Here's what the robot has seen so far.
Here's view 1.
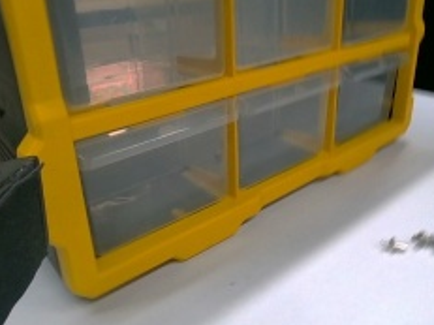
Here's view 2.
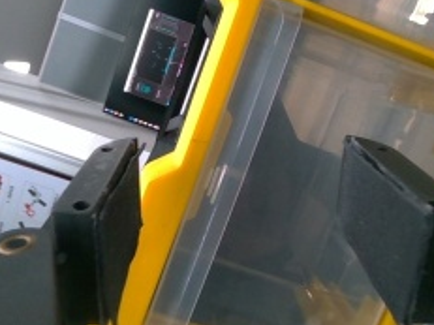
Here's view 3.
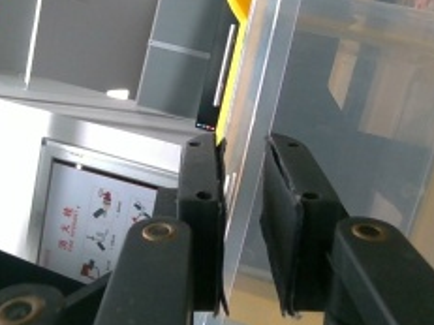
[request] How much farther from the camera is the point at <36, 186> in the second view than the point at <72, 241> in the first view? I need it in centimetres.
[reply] 106.6 cm.
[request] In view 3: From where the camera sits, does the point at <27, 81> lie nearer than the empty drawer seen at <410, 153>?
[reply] Nope.
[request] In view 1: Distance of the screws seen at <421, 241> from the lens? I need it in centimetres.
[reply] About 30.2 cm.
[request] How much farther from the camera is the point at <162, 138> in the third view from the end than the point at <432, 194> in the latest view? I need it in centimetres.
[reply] 10.5 cm.
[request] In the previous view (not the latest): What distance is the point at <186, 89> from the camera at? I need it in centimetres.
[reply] About 160.6 cm.
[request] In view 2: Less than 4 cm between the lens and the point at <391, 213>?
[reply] Nope.
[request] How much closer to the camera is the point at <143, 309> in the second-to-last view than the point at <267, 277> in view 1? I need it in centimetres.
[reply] 13.8 cm.
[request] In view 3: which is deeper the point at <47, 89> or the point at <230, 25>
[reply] The point at <47, 89>.
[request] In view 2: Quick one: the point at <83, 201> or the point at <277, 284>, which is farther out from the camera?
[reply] The point at <277, 284>.
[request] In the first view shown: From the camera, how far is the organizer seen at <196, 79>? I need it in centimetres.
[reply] About 25.9 cm.
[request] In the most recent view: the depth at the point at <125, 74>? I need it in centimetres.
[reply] About 267.3 cm.
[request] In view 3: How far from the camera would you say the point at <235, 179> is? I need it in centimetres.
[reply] About 11.0 cm.
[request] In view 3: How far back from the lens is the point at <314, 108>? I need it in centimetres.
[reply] About 13.0 cm.
